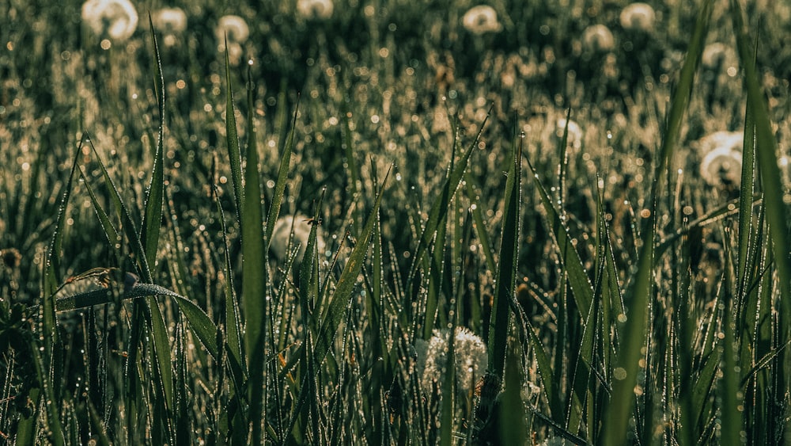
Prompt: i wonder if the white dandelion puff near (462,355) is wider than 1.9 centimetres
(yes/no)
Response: yes

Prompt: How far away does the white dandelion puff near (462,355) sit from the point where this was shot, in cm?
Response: 80.4 centimetres

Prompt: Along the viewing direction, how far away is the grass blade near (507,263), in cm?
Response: 75.4 centimetres

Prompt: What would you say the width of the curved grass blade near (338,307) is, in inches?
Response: 0.4 inches

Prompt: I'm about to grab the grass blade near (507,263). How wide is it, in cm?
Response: 1.0 centimetres

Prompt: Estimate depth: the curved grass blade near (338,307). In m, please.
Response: 0.803 metres

